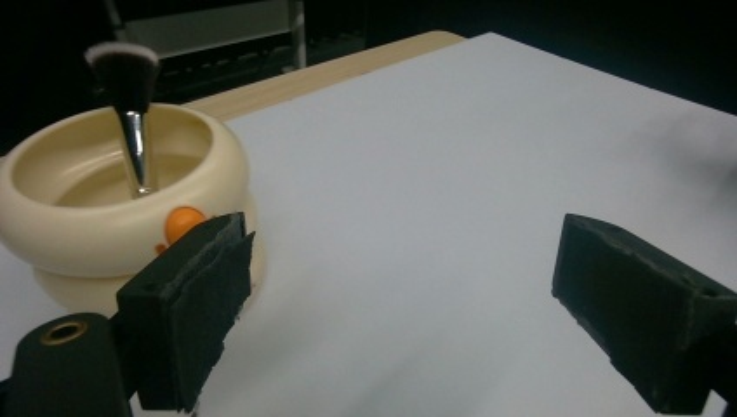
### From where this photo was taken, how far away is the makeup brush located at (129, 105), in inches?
The makeup brush located at (129, 105) sits about 7.1 in away.

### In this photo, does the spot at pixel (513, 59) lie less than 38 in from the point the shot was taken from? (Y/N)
Y.

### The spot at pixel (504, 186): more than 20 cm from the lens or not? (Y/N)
Y.

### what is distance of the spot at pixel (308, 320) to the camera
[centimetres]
That's 21.4 cm.

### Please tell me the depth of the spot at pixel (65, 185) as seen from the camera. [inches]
Approximately 7.4 in.

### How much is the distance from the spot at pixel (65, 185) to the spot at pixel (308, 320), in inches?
Approximately 5.6 in.

